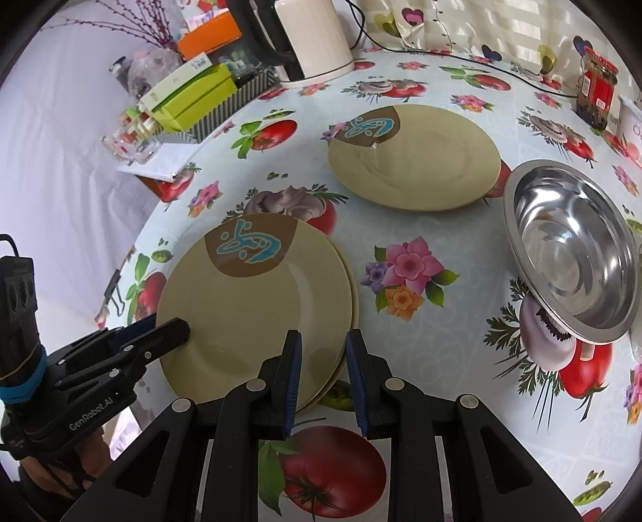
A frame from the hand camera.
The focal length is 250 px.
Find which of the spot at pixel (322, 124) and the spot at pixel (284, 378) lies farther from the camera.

spot at pixel (322, 124)

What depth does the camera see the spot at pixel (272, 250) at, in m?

0.169

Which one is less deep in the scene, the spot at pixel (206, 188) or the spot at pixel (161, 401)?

spot at pixel (161, 401)

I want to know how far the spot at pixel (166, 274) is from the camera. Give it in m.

0.232

